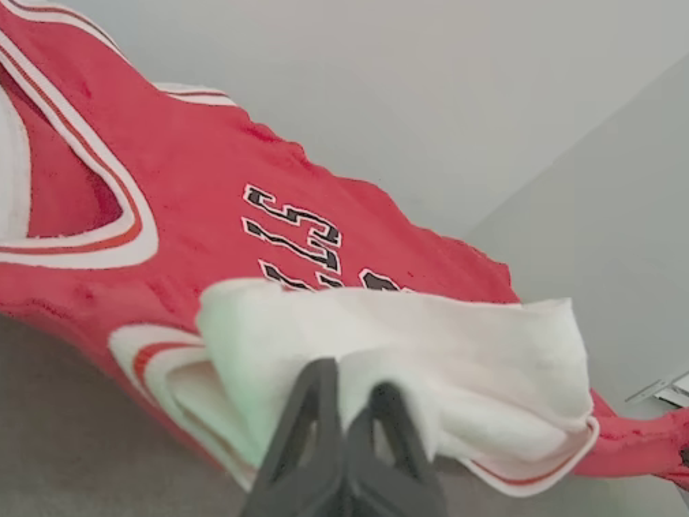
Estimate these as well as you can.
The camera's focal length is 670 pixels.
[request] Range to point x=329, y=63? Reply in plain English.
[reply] From the viewpoint of this photo, point x=329, y=63 is 57.8 centimetres away.
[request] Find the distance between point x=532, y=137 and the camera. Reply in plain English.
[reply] In camera coordinates, point x=532, y=137 has a depth of 71.0 centimetres.
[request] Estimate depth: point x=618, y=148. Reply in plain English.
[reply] Point x=618, y=148 lies at roughly 74.4 centimetres from the camera.
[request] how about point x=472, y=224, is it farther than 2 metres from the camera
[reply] No.
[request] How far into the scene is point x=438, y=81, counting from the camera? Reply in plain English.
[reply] Along the camera's viewing axis, point x=438, y=81 is 62.2 centimetres out.
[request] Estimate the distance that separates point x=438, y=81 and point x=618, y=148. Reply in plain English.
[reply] As the crow flies, point x=438, y=81 to point x=618, y=148 is 25.4 centimetres.
